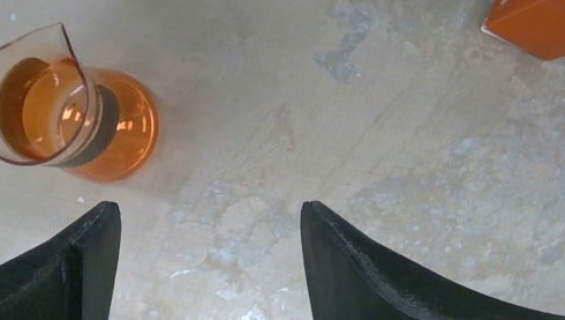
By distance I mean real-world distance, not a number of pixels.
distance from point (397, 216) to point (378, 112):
79 mm
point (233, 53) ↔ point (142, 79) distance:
76 mm
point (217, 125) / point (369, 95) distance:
118 mm
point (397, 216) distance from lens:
387 mm
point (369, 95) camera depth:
392 mm
